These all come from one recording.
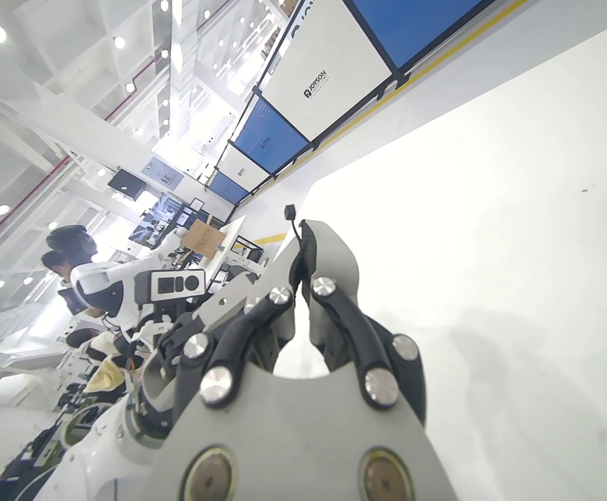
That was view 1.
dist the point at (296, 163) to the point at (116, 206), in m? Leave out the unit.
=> 3.96
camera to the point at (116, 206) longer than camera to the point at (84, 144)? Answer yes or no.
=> Yes
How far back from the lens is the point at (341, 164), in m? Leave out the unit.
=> 2.11
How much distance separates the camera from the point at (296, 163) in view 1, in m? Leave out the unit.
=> 3.33
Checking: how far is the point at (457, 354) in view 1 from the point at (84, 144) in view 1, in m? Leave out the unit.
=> 5.60
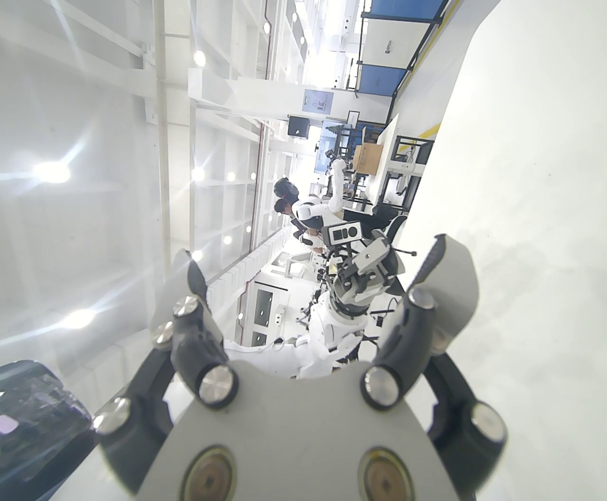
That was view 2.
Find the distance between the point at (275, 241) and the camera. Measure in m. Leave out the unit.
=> 6.32
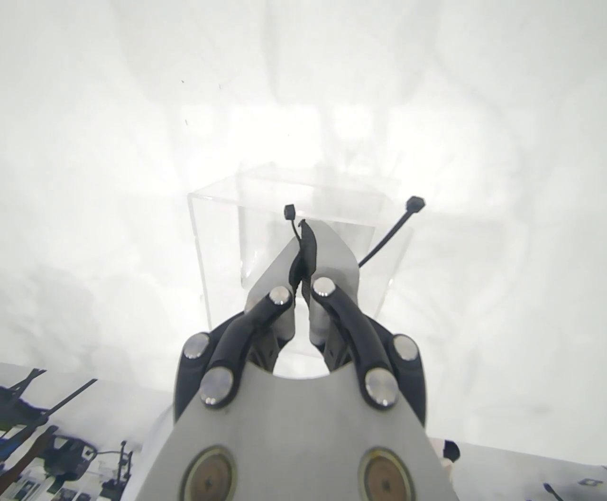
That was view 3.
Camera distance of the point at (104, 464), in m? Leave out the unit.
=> 2.91
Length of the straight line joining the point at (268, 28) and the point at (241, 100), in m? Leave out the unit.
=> 0.03
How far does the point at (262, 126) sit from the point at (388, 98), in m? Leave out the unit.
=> 0.06
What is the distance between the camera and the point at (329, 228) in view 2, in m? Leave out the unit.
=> 0.36
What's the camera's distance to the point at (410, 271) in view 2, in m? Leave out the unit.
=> 0.52
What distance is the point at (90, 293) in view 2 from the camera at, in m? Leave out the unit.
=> 3.31
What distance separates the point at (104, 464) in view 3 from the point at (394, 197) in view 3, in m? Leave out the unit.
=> 5.15
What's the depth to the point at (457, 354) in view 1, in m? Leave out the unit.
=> 0.19
